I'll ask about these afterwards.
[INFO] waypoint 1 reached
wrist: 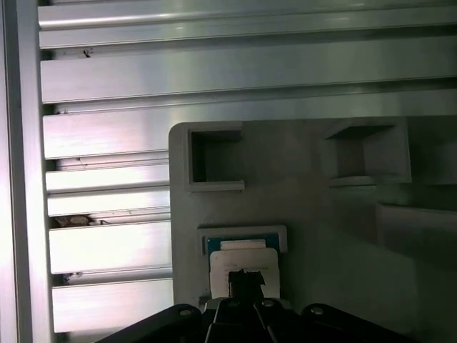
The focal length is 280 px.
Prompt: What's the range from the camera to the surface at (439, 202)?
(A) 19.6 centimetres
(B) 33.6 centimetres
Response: (A) 19.6 centimetres

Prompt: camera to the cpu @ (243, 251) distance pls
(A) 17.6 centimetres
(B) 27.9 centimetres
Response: (A) 17.6 centimetres

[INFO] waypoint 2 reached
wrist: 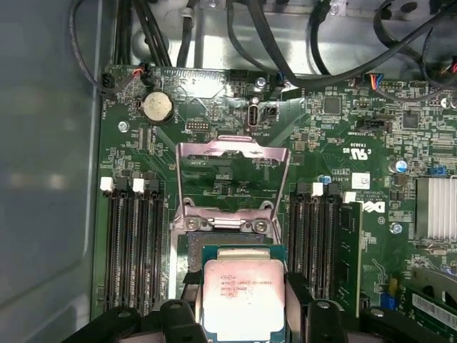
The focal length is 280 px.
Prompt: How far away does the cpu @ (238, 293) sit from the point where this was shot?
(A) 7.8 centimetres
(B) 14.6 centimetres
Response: (B) 14.6 centimetres

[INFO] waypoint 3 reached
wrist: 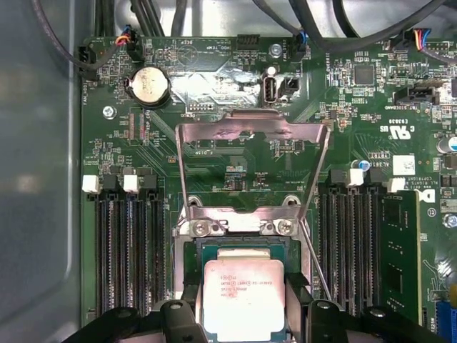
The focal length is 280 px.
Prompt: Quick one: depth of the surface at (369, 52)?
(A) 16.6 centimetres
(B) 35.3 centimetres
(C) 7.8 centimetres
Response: (A) 16.6 centimetres

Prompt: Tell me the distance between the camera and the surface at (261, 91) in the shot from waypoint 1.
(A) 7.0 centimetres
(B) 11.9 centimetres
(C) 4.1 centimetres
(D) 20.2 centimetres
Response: (D) 20.2 centimetres

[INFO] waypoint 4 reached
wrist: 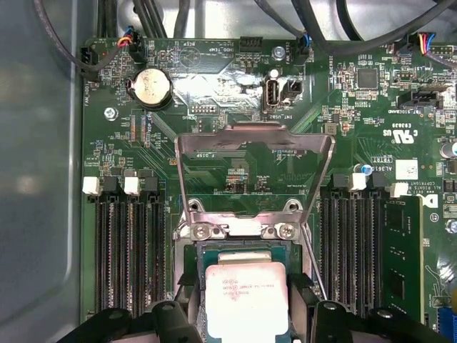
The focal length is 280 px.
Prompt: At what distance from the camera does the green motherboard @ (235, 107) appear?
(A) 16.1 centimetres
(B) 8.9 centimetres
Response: (A) 16.1 centimetres

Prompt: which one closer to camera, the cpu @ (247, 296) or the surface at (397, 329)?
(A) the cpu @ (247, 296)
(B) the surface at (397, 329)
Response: (B) the surface at (397, 329)

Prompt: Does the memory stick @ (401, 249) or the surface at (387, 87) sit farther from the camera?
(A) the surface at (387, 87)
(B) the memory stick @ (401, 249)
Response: (A) the surface at (387, 87)

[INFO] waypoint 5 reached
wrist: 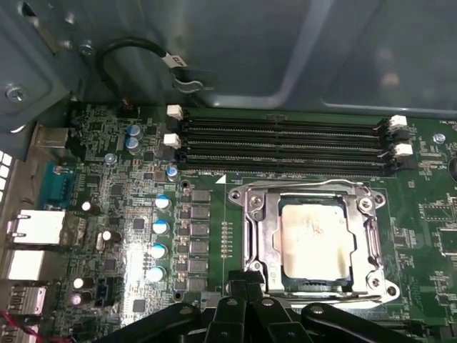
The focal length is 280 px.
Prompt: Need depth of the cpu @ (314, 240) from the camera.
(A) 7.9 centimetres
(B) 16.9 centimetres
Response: (B) 16.9 centimetres

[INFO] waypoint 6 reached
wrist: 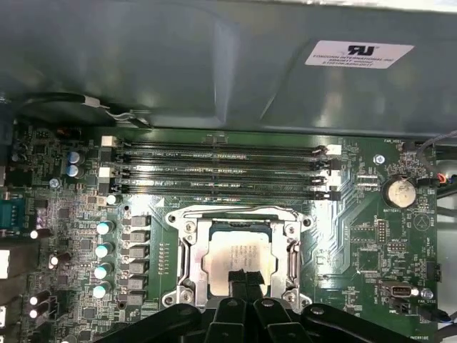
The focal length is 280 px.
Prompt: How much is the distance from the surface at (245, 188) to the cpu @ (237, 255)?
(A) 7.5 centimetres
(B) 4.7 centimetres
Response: (B) 4.7 centimetres

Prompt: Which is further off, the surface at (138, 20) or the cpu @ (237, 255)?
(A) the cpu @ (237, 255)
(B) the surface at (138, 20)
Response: (A) the cpu @ (237, 255)

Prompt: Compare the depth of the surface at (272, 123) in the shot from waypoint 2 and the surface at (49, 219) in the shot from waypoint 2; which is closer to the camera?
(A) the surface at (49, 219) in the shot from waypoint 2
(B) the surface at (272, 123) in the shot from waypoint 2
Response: (A) the surface at (49, 219) in the shot from waypoint 2

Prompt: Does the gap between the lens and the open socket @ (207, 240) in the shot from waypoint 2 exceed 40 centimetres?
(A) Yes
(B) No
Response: (B) No

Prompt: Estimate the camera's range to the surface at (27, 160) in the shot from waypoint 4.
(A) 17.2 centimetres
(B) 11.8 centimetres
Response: (B) 11.8 centimetres

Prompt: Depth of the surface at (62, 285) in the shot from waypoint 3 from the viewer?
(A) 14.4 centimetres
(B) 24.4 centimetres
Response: (A) 14.4 centimetres

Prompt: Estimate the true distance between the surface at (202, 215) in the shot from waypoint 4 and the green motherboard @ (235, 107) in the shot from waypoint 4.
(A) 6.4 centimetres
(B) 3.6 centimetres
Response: (A) 6.4 centimetres

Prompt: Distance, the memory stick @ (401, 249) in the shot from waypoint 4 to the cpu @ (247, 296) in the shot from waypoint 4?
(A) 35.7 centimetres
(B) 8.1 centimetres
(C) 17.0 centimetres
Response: (B) 8.1 centimetres

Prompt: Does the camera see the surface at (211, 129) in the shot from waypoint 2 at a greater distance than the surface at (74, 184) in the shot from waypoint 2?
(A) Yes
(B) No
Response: (A) Yes

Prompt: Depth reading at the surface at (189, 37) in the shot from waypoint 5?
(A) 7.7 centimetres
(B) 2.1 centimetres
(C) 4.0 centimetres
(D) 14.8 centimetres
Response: (D) 14.8 centimetres

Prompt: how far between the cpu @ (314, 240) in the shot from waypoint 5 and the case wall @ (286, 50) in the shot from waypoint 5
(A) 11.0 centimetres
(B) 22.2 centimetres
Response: (A) 11.0 centimetres

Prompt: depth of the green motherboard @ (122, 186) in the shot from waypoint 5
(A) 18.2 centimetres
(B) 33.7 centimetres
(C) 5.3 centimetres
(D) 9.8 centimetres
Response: (A) 18.2 centimetres

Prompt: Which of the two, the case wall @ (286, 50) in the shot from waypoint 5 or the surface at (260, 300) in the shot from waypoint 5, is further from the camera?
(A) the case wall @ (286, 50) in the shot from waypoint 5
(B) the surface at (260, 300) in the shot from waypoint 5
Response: (A) the case wall @ (286, 50) in the shot from waypoint 5

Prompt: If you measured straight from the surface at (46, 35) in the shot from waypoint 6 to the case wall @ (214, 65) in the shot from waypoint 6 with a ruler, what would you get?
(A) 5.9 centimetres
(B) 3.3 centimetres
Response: (A) 5.9 centimetres

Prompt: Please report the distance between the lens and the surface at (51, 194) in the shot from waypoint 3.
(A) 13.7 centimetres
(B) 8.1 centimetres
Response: (A) 13.7 centimetres

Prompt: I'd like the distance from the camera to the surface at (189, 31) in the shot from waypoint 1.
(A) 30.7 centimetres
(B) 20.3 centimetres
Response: (B) 20.3 centimetres

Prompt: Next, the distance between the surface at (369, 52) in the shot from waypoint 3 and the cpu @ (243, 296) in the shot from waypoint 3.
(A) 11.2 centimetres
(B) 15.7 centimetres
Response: (B) 15.7 centimetres

